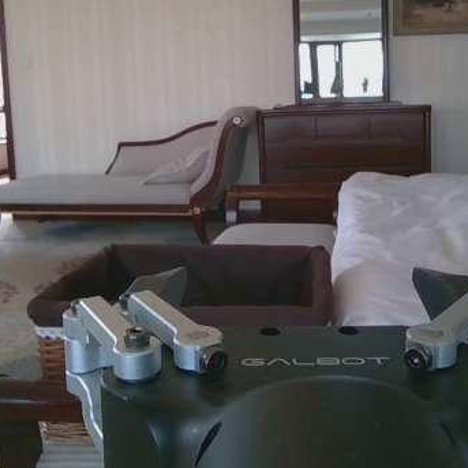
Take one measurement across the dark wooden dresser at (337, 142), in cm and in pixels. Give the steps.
Real size ≈ 106.4 cm
Endpoints: (260, 144), (430, 141)
Size in the image = sqrt((430 - 260)^2 + (144 - 141)^2) = 170 px
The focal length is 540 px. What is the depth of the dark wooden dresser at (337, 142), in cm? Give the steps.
Distance from the camera = focal length * real size / size in the image = 540 * 106.4 / 170 = 338.0 cm
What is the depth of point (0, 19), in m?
3.99
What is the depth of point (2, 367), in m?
1.80
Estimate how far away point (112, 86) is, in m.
3.95
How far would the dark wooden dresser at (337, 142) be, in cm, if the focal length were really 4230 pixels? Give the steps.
Distance from the camera = focal length * real size / size in the image = 4230 * 106.4 / 170 = 2647.5 cm
